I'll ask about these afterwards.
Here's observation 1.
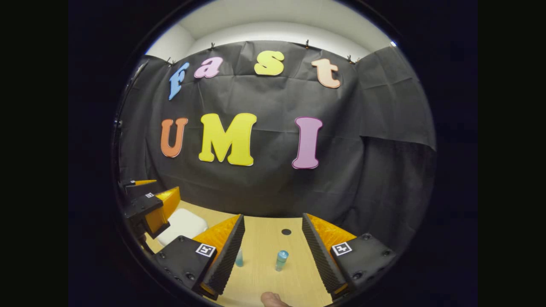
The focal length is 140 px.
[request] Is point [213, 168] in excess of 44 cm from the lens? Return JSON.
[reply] {"value": true}
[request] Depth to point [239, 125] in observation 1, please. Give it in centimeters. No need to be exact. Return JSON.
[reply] {"value_cm": 71}
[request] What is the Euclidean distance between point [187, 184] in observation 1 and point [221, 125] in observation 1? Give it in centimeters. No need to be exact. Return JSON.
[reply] {"value_cm": 52}
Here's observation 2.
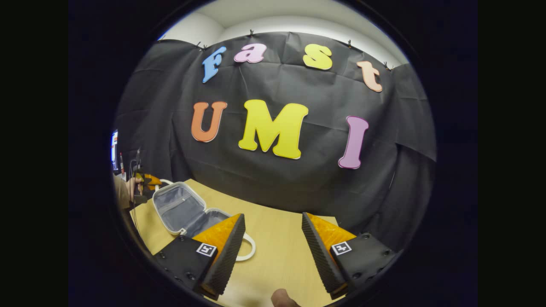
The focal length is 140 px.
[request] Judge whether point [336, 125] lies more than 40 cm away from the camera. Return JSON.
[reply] {"value": true}
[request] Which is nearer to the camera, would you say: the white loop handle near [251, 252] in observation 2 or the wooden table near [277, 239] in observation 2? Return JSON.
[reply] {"value": "white loop handle"}
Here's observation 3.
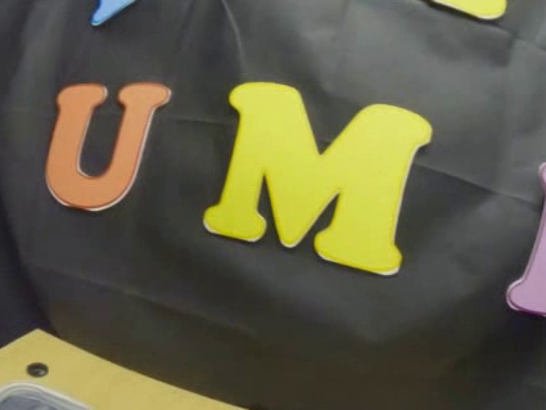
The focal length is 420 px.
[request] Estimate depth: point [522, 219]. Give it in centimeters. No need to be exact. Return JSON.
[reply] {"value_cm": 61}
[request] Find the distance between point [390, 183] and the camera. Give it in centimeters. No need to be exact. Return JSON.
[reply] {"value_cm": 66}
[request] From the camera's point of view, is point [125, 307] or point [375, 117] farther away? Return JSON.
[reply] {"value": "point [125, 307]"}
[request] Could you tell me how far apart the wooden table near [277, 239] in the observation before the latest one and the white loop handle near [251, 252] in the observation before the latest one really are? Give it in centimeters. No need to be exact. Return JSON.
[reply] {"value_cm": 17}
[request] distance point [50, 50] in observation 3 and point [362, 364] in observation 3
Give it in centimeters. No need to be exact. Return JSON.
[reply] {"value_cm": 114}
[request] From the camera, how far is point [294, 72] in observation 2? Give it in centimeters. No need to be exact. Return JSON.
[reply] {"value_cm": 64}
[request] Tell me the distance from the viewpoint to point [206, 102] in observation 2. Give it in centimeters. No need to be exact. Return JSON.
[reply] {"value_cm": 80}
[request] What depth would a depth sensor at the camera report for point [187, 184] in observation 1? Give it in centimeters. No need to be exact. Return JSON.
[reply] {"value_cm": 77}
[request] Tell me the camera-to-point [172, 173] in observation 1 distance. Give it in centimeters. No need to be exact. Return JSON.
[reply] {"value_cm": 77}
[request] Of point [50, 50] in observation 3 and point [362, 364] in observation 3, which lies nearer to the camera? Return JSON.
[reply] {"value": "point [362, 364] in observation 3"}
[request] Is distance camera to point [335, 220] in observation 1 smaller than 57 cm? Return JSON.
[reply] {"value": false}
